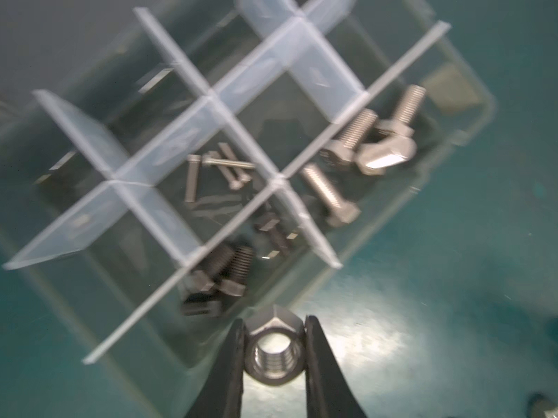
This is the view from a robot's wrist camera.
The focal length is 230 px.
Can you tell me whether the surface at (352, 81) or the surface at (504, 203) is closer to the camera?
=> The nearer one is the surface at (352, 81).
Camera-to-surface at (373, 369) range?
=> Close to 20 cm.
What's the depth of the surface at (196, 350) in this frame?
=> It's 19 cm away.
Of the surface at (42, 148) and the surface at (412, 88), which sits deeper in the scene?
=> The surface at (412, 88) is the farther one.
